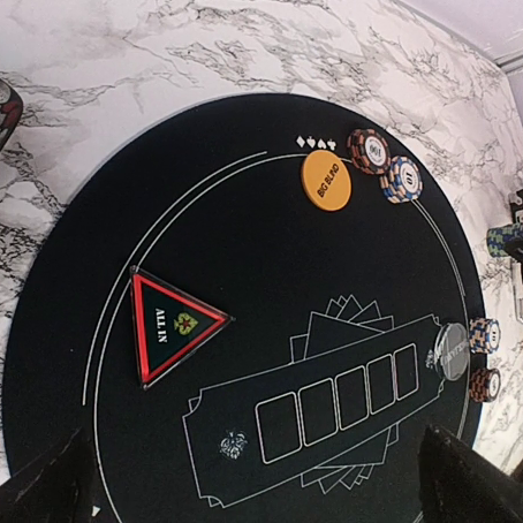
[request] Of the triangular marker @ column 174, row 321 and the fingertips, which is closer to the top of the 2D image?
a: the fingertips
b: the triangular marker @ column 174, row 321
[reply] b
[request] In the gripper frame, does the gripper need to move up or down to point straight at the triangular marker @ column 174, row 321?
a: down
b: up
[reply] a
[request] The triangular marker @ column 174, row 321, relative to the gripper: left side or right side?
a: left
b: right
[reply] a
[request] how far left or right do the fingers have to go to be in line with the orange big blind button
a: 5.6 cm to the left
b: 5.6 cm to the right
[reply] b
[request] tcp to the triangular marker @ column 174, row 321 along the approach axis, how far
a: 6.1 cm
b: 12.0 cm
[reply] b
